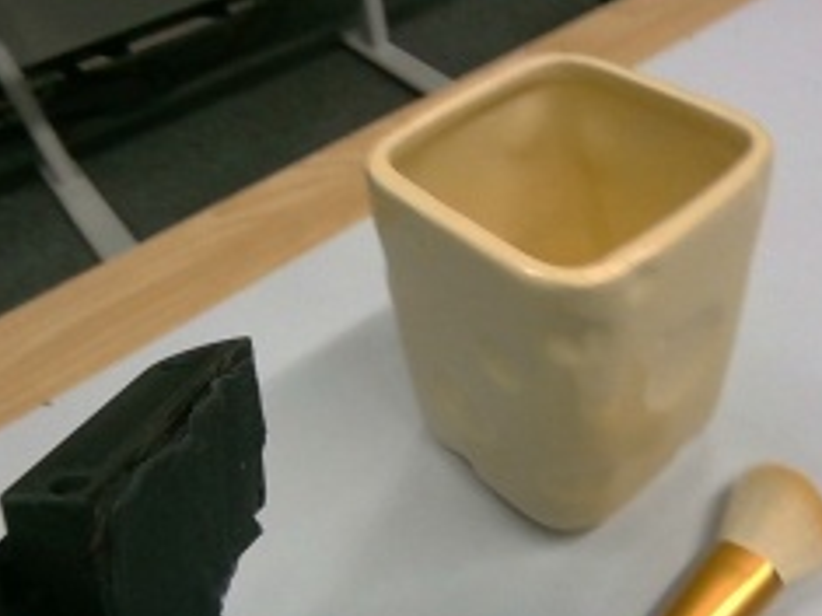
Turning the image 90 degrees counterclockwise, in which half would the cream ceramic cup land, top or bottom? top
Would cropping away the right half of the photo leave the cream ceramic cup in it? no
